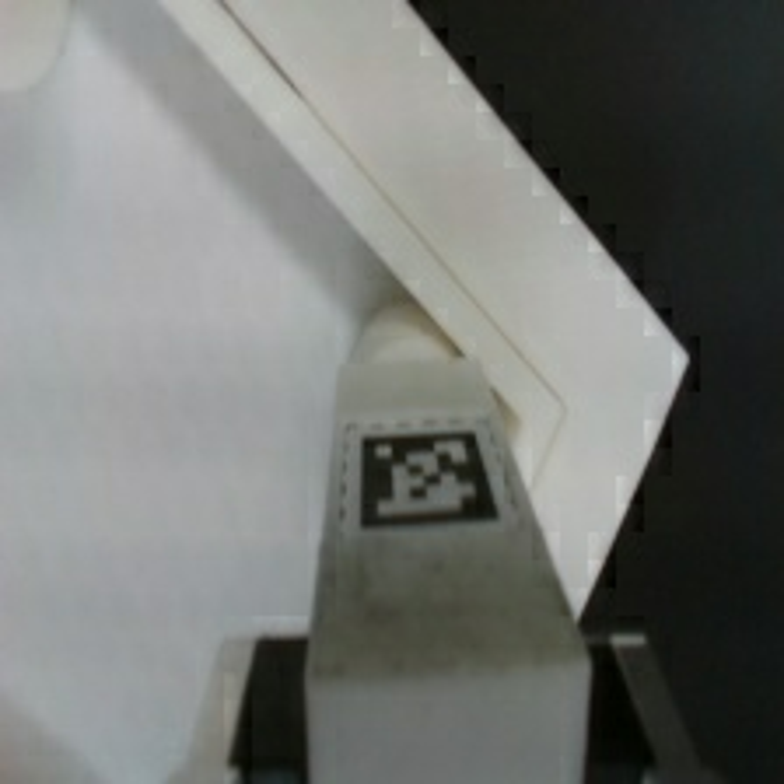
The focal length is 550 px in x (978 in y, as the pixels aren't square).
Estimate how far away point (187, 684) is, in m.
0.161
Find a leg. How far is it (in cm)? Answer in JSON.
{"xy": [428, 491], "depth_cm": 8.0}
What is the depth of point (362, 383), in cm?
10.5
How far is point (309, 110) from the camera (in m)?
0.115
